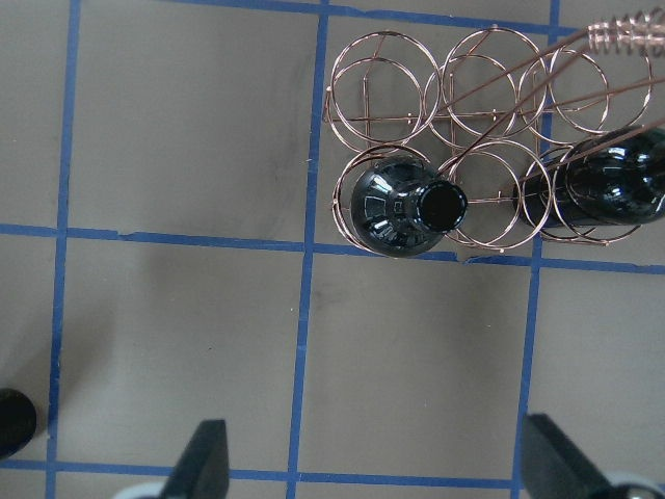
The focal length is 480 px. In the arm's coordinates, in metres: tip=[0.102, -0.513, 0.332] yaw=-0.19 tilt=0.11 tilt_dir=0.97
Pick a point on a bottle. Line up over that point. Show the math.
Bottle: pixel (396, 191)
Where the gripper would land: (333, 309)
Gap right in the image ~ 0.033 m
Gap up in the image ~ 0.096 m
Image right, in the arm's axes = (cos(yaw), sin(yaw)) = (cos(-0.19), sin(-0.19)) = (0.982, -0.189)
Image up, in the arm's axes = (-sin(yaw), cos(yaw)) = (0.189, 0.982)
Move = gap right * image right + gap up * image up = 0.033 * (0.982, -0.189) + 0.096 * (0.189, 0.982) = (0.051, 0.088) m
Goal = tip + move = (0.102, -0.513) + (0.051, 0.088) = (0.153, -0.425) m
Distance to move = sqrt(0.051**2 + 0.088**2) = 0.102 m
Already lined up (within 0.02 m)? 0.102 >= 0.02, so no
